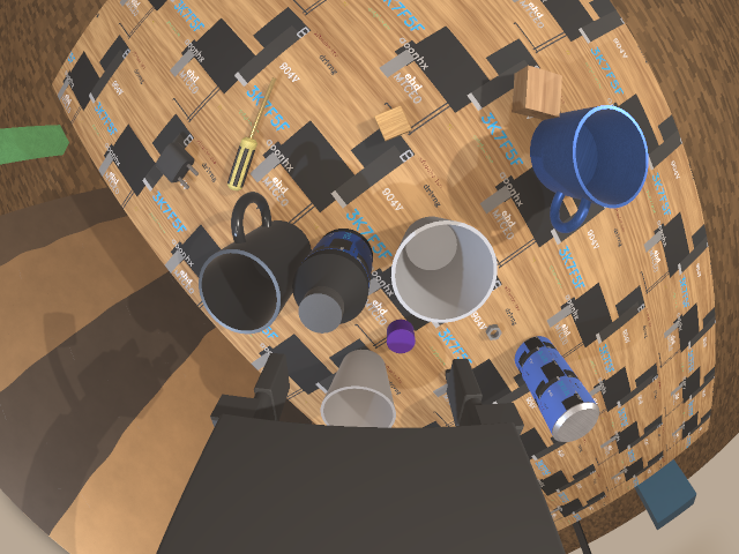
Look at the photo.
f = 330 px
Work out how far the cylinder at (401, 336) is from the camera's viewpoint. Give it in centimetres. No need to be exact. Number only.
35
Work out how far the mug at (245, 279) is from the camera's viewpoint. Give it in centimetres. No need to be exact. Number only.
32
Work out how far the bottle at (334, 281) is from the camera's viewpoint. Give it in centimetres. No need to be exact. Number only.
23
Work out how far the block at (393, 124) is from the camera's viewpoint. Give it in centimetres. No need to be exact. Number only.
28
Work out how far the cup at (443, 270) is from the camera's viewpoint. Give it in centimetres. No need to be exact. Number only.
33
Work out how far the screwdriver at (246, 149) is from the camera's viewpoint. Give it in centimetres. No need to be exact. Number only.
29
